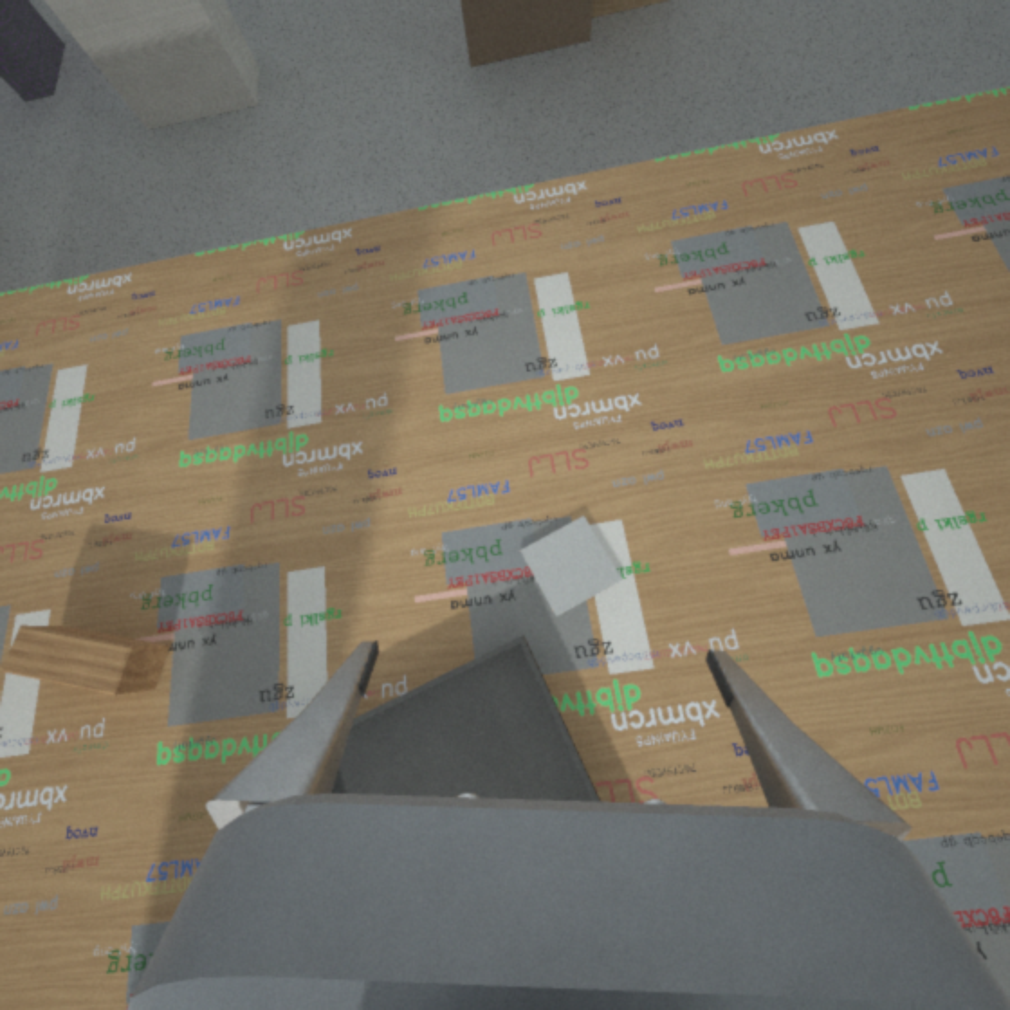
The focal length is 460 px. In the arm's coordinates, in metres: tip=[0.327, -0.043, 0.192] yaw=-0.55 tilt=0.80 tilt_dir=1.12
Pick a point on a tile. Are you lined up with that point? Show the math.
Tile: pixel (570, 565)
Where the gripper would land, going straight down: (548, 643)
Gap right in the picture ≈ 0.015 m
Gap up in the picture ≈ 0.049 m
Picture right, in the arm's axes = (cos(yaw), sin(yaw)) = (cos(-0.55), sin(-0.55)) = (0.853, -0.523)
Picture up, in the arm's axes = (-sin(yaw), cos(yaw)) = (0.523, 0.853)
Move = gap right × picture right + gap up × picture up = 0.015 × (0.853, -0.523) + 0.049 × (0.523, 0.853) = (0.038, 0.034) m
Goal = tip + move = (0.327, -0.043) + (0.038, 0.034) = (0.365, -0.009) m
Length of the move = √(0.038² + 0.034²) = 0.051 m
Lined up (within 0.02 m)? 0.051 ≥ 0.02, so no
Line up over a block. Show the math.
Block: pixel (85, 659)
Where the gripper would land, going straight down: (548, 643)
Gap right in the picture ≈ -0.285 m
Gap up in the picture ≈ -0.017 m
Picture right, in the arm's axes = (cos(yaw), sin(yaw)) = (cos(-0.55), sin(-0.55)) = (0.853, -0.523)
Picture up, in the arm's axes = (-sin(yaw), cos(yaw)) = (0.523, 0.853)
Move = gap right × picture right + gap up × picture up = -0.285 × (0.853, -0.523) + (-0.017) × (0.523, 0.853) = (-0.252, 0.135) m
Goal = tip + move = (0.327, -0.043) + (-0.252, 0.135) = (0.075, 0.092) m
Length of the move = √((-0.252)² + 0.135²) = 0.286 m
Lined up before moving (within 0.02 m)? 0.286 ≥ 0.02, so no
